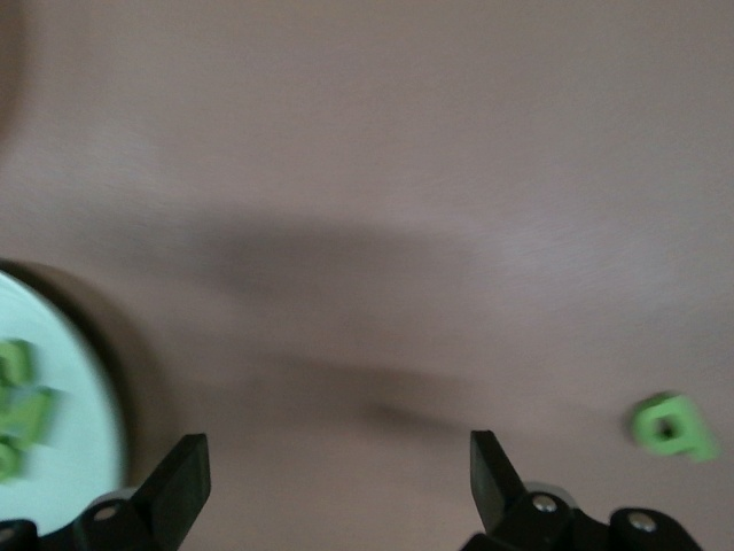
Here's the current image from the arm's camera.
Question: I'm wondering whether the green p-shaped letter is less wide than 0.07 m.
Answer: yes

